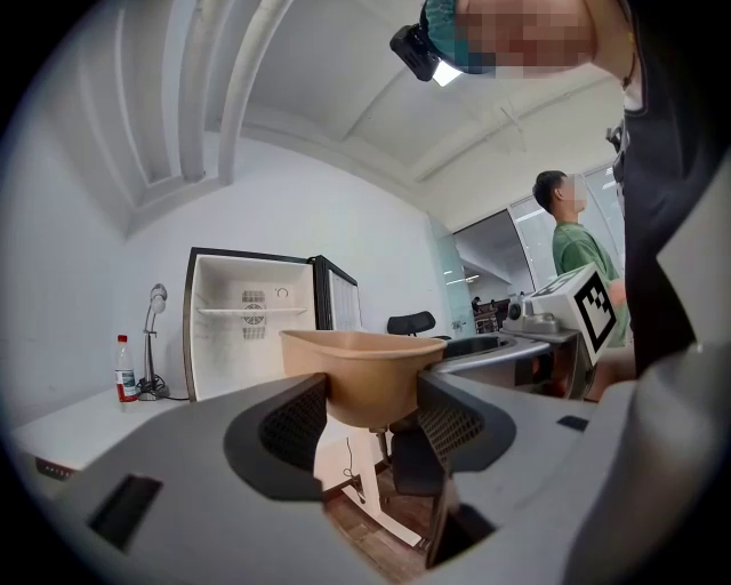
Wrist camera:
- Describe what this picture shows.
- A gripper holds a tan bowl-like container in front of a small open fridge in a white room, with a lamp and a bottle on a table to the left and two people on the right.
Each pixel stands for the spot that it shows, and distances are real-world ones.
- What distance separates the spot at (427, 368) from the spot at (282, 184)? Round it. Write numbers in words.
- One hundred thirty centimetres.
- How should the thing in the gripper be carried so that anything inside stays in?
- Keep it level, open side up
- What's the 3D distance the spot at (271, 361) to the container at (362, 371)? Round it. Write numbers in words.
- Seventy centimetres.
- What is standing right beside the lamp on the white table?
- A bottle with a red cap
